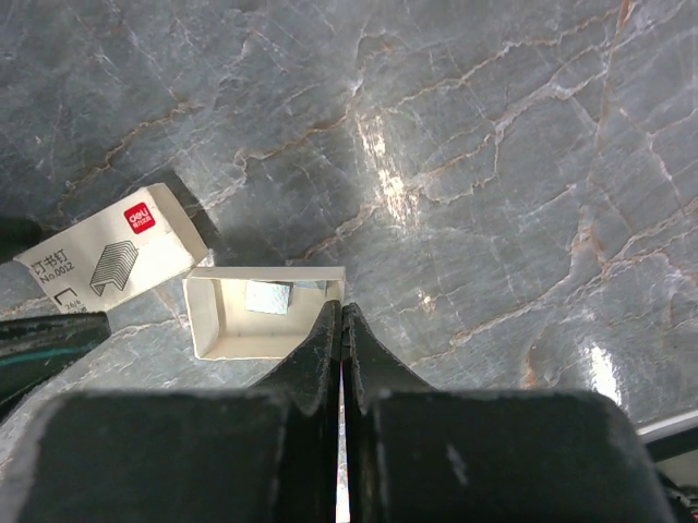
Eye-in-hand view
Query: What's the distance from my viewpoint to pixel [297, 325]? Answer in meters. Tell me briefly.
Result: Pixel [297, 325] appears at a camera distance of 0.156 m.
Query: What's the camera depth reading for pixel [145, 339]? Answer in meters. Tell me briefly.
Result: From the lens, pixel [145, 339] is about 0.174 m away.
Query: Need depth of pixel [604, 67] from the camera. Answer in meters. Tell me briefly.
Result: The camera sees pixel [604, 67] at a depth of 0.150 m.
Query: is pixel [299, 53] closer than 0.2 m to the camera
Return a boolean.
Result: true
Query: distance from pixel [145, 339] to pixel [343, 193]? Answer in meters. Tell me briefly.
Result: The estimated distance from pixel [343, 193] to pixel [145, 339] is 0.100 m.
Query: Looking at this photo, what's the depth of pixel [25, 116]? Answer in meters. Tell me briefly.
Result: In camera coordinates, pixel [25, 116] has a depth of 0.141 m.
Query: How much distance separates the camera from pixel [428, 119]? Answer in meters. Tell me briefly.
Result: The depth of pixel [428, 119] is 0.152 m.
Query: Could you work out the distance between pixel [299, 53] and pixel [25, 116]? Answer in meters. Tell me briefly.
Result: Between pixel [299, 53] and pixel [25, 116], the distance is 0.094 m.
